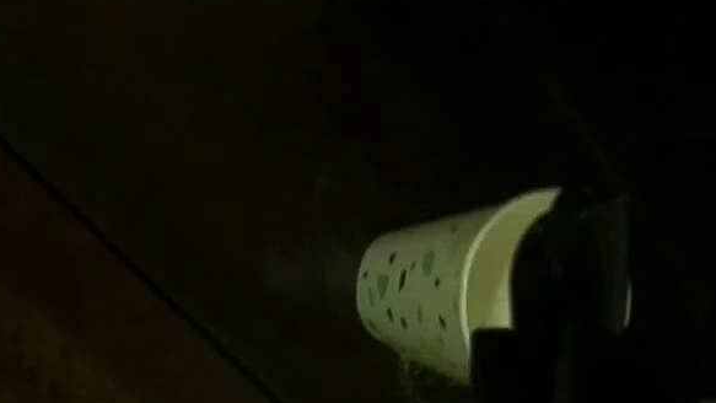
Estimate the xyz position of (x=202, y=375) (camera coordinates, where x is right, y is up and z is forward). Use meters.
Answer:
(-0.068, -0.076, 0.392)

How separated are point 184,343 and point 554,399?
27.4 centimetres

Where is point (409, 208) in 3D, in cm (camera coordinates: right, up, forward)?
(2.5, -0.4, 44.0)

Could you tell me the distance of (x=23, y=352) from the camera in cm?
35.8

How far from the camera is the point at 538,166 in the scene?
47.7 cm

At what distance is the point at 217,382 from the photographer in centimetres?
39.4

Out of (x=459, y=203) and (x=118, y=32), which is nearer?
(x=118, y=32)

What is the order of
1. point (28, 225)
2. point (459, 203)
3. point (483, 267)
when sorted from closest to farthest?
point (483, 267)
point (28, 225)
point (459, 203)

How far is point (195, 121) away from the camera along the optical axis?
39.2 centimetres

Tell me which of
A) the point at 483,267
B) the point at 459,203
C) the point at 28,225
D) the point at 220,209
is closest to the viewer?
the point at 483,267

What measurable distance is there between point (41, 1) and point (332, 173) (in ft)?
0.46

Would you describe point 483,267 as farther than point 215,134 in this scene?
No

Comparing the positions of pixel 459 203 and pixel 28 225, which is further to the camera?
pixel 459 203

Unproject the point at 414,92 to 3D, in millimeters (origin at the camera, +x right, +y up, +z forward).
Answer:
(28, 52, 443)

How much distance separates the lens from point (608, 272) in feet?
0.45

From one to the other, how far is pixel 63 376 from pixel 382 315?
135mm

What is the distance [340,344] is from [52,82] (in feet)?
0.55

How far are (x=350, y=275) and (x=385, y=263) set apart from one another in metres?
0.03

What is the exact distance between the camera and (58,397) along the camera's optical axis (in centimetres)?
36.4

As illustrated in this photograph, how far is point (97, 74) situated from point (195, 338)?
0.12m

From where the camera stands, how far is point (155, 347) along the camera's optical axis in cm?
38.2

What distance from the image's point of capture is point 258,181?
0.41 meters

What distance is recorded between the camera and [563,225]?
13.7 cm
